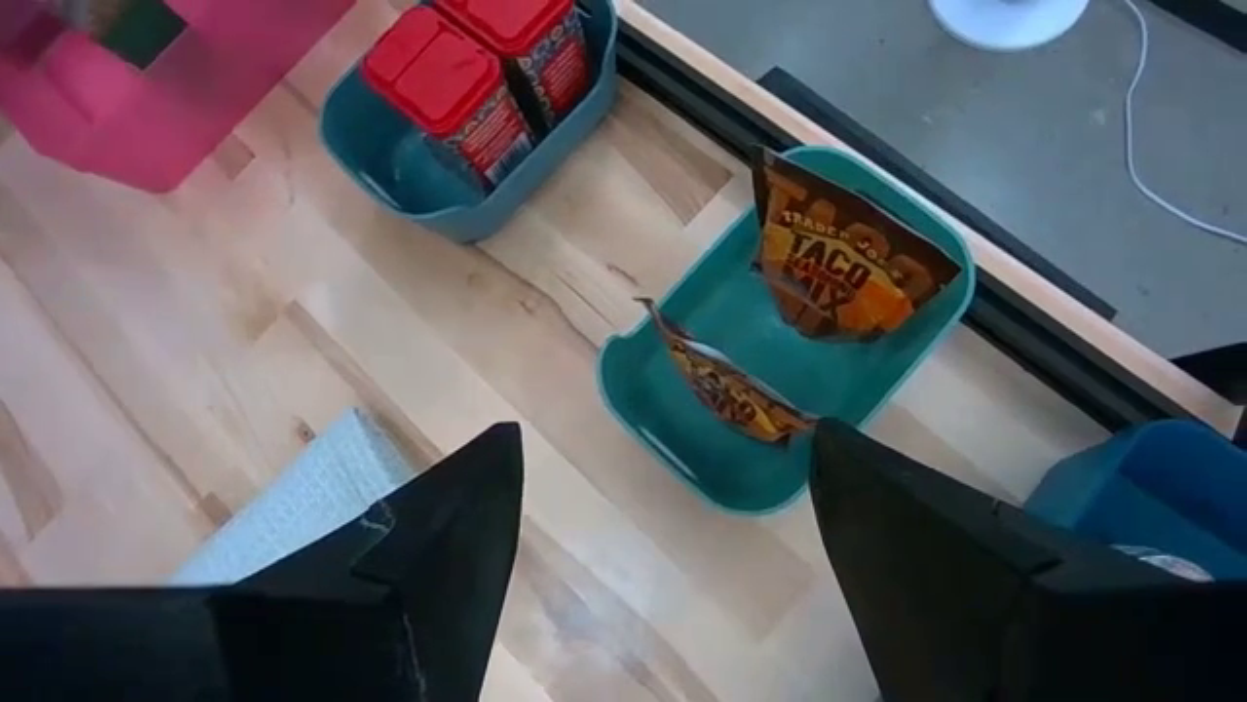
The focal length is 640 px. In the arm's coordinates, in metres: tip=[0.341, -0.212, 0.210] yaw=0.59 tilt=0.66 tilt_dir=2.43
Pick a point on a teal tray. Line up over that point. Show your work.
Teal tray: pixel (643, 381)
Spot straight below the gripper: (723, 496)
Gap right in the image ~ -0.041 m
Gap up in the image ~ 0.060 m
Image right, in the arm's axes = (cos(yaw), sin(yaw)) = (cos(0.59), sin(0.59)) = (0.831, 0.556)
Image up, in the arm's axes = (-sin(yaw), cos(yaw)) = (-0.556, 0.831)
Move = gap right * image right + gap up * image up = -0.041 * (0.831, 0.556) + 0.060 * (-0.556, 0.831) = (-0.067, 0.027) m
New position = tip + move = (0.341, -0.212) + (-0.067, 0.027) = (0.274, -0.185) m
Distance to move = sqrt((-0.067)**2 + 0.027**2) = 0.072 m
Already lined up (within 0.02 m)? 0.072 >= 0.02, so no
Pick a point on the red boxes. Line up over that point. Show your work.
Red boxes: pixel (478, 69)
Spot straight below the gripper: (723, 496)
Gap right in the image ~ -0.103 m
Gap up in the image ~ 0.189 m
Image right, in the arm's axes = (cos(yaw), sin(yaw)) = (cos(0.59), sin(0.59)) = (0.831, 0.556)
Image up, in the arm's axes = (-sin(yaw), cos(yaw)) = (-0.556, 0.831)
Move = gap right * image right + gap up * image up = -0.103 * (0.831, 0.556) + 0.189 * (-0.556, 0.831) = (-0.191, 0.100) m
New position = tip + move = (0.341, -0.212) + (-0.191, 0.100) = (0.150, -0.112) m
Distance to move = sqrt((-0.191)**2 + 0.100**2) = 0.216 m
Already lined up (within 0.02 m)? 0.216 >= 0.02, so no
